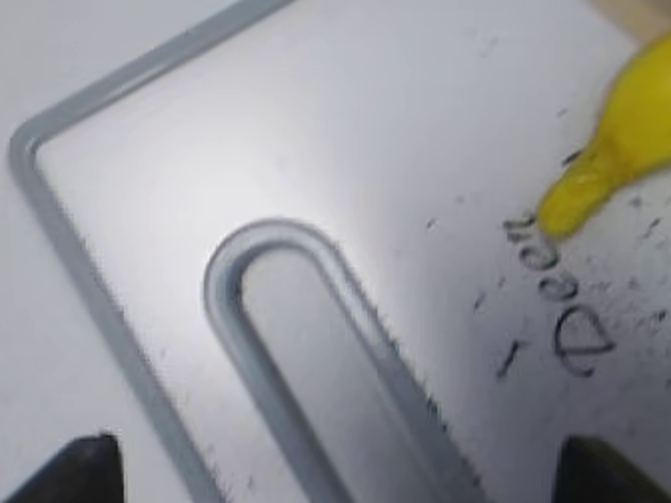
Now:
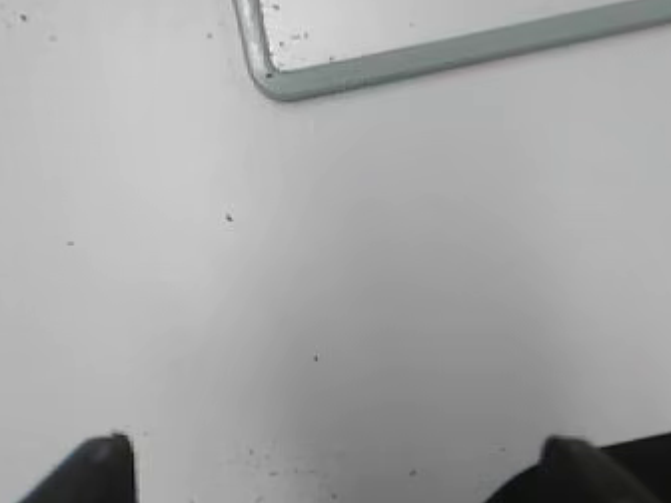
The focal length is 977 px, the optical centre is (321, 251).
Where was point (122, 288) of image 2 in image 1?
out of view
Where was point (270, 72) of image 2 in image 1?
out of view
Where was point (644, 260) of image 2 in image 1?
out of view
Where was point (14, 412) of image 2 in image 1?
out of view
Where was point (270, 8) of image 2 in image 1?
out of view
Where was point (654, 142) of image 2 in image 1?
out of view
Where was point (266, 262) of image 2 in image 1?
out of view
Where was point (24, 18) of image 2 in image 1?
out of view
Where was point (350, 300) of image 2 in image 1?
out of view
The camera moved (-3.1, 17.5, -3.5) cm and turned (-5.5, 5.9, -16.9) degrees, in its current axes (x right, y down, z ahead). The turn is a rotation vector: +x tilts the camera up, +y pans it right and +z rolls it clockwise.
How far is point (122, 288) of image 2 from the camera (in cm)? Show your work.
Same point in image 1: out of view, so can't triangulate
Depth by eye: about 30.7 cm
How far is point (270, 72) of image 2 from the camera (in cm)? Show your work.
Same point in image 1: out of view, so can't triangulate
Depth by eye: about 29.6 cm
